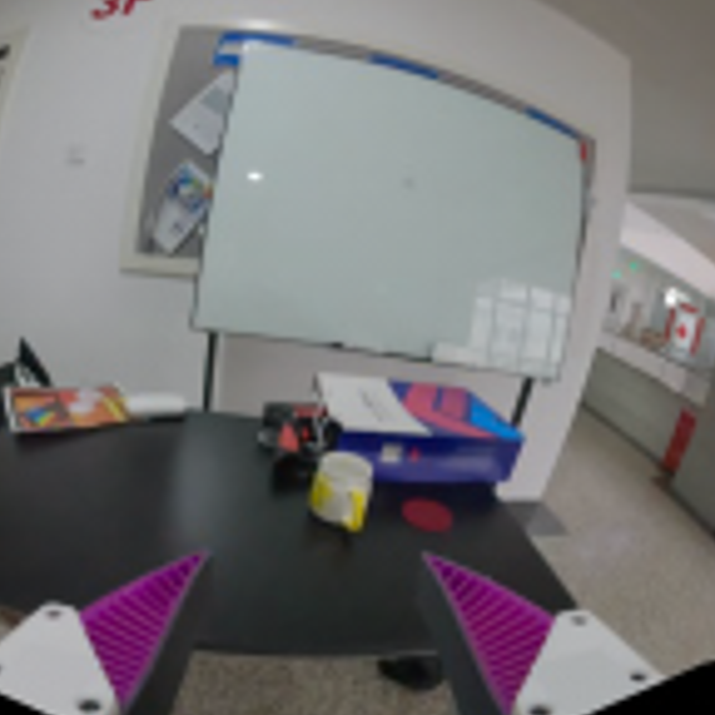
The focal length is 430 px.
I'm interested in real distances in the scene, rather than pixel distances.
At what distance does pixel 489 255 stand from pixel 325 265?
51.3cm

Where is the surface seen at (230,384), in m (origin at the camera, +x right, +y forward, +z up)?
(-0.491, 1.642, -0.102)

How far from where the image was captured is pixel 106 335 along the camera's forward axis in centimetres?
150.7

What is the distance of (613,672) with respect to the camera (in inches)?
2.44

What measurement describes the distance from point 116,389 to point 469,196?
1122mm

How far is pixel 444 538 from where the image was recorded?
656 mm

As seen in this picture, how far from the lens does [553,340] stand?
1403mm

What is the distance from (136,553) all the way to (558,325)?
1405 millimetres

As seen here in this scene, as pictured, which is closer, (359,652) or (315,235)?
(359,652)

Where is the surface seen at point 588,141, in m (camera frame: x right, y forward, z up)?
(1.086, 1.607, 1.018)

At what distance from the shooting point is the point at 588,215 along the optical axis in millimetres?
1728

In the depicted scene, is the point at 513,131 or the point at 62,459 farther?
the point at 513,131

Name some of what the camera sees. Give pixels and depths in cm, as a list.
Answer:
- small yellow container [345, 489]: 61.1 cm
- large whiteboard [384, 201]: 119.2 cm
- dark table [136, 513]: 54.0 cm

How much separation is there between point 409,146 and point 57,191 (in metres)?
1.31

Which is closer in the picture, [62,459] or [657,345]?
[62,459]

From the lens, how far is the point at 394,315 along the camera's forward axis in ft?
4.12

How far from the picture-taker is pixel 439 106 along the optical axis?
3.863 ft

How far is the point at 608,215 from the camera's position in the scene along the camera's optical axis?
177.3 cm
